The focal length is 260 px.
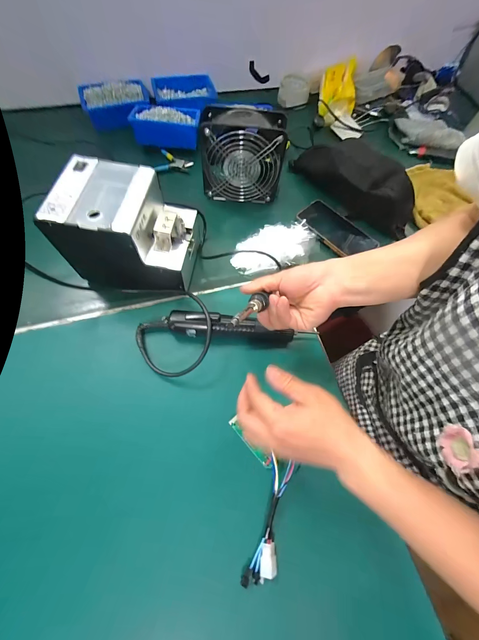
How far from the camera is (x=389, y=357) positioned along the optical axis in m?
0.311

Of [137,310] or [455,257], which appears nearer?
[455,257]

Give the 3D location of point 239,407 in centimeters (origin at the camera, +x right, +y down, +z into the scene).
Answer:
(0.0, 9.5, 27.8)

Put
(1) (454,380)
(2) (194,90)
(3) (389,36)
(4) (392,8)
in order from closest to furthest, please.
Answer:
1. (1) (454,380)
2. (2) (194,90)
3. (4) (392,8)
4. (3) (389,36)

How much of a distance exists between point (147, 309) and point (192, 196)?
0.278 metres

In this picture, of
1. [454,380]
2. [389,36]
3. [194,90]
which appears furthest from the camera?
[389,36]

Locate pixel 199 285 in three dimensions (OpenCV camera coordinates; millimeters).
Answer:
(-73, -62, 465)

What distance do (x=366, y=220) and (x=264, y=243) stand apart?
9.13 inches

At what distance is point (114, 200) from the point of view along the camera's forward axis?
13.82 inches

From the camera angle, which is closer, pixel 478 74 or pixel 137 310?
pixel 137 310

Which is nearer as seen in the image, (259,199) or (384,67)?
(259,199)

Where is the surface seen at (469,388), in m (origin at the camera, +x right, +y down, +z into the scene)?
(0.190, 0.057, 0.212)

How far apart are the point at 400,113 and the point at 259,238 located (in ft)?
2.076

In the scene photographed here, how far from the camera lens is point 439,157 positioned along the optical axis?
64.1cm

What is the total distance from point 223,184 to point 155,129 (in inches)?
8.11

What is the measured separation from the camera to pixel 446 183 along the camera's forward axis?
592 mm

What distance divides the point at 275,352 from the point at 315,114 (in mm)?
671

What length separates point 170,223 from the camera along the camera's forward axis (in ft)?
1.270

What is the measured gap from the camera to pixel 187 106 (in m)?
0.609

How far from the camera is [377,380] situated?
41.1 cm

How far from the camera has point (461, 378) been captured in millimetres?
216

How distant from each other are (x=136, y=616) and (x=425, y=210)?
2.777 ft

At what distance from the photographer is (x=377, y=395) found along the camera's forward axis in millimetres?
401
